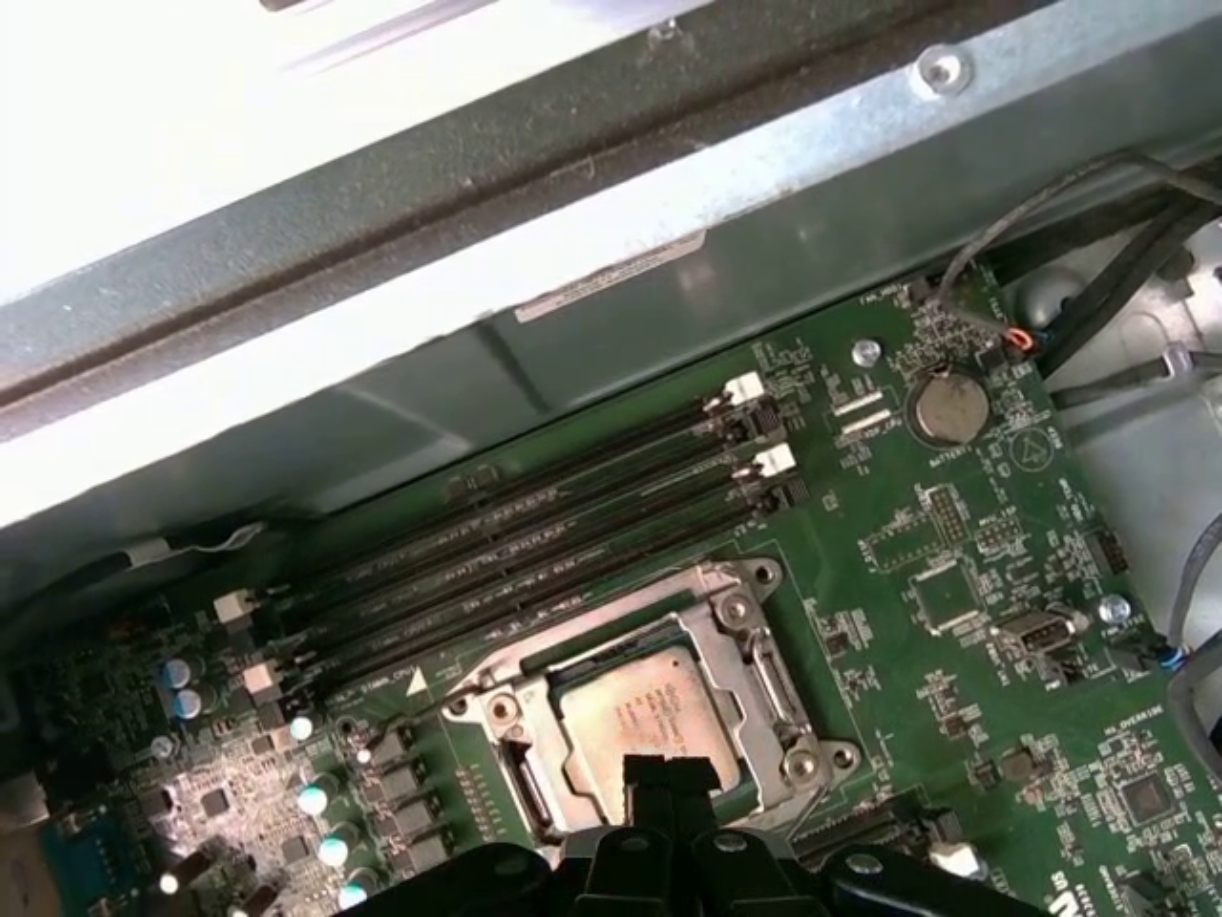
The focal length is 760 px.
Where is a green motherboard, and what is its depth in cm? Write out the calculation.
Pixel: (955, 574)
Endpoints: (157, 599), (1138, 599)
Size in pixels = 1138 - 157 = 981 px
Real size ~ 28.1 cm
Distance from the camera = focal length * real size / size in pixels = 760 * 28.1 / 981 = 21.8 cm
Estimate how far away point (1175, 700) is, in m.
0.199
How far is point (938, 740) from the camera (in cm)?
21.2
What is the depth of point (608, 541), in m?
0.213
